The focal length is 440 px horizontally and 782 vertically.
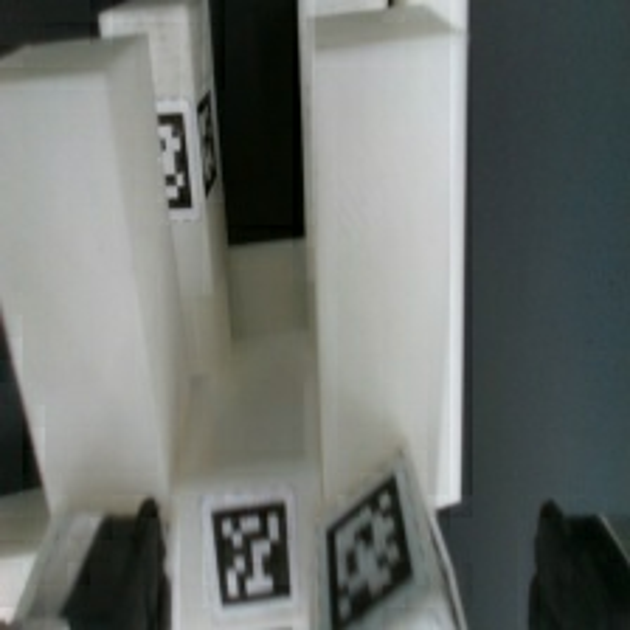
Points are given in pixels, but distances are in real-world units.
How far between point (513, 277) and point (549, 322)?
0.084 ft

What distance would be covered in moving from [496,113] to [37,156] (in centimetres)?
17.5

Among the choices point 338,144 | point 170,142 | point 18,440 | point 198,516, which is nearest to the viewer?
point 338,144

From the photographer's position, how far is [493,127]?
19.8 centimetres

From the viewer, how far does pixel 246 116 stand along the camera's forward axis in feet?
0.62

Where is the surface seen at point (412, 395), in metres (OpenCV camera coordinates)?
(0.023, 0.012, 0.112)

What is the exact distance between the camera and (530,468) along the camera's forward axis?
245mm

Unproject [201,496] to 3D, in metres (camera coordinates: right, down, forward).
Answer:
(-0.031, 0.027, 0.116)

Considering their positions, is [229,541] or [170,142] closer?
[229,541]

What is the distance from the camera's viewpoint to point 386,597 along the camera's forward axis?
96mm

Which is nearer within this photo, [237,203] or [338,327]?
[338,327]

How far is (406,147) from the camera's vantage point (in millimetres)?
98

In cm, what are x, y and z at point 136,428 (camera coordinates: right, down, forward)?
(-4.5, 1.6, 10.9)

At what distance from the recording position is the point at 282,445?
0.13 meters

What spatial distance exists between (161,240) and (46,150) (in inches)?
1.29

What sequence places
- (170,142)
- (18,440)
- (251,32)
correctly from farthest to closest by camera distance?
(18,440) → (251,32) → (170,142)

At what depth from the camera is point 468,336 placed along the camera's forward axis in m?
0.22

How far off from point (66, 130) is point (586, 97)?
0.666 feet

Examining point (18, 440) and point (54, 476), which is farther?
point (18, 440)

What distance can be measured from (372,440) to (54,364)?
7.7cm

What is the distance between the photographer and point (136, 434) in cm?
10.9

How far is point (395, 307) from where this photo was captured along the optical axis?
0.349ft
